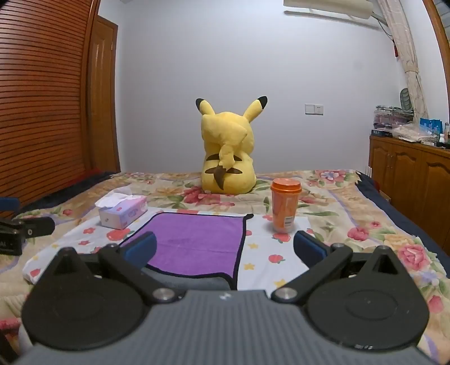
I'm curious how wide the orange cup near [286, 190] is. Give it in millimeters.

approx. 65 mm

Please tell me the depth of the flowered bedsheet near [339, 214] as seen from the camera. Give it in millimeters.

approx. 638 mm

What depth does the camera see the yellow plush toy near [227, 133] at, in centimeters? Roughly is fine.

approx. 81 cm

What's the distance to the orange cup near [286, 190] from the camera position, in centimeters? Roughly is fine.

approx. 50 cm

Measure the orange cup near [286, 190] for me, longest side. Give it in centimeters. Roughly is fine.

approx. 14 cm

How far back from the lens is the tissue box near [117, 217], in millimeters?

approx. 533 mm

